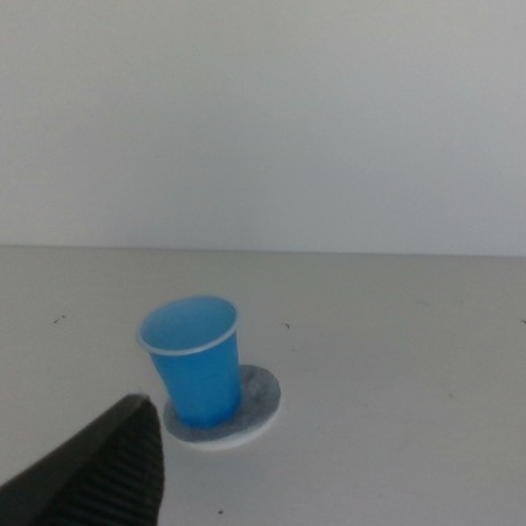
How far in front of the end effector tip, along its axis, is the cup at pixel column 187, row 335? ~13 inches
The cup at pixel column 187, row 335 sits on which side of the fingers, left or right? left
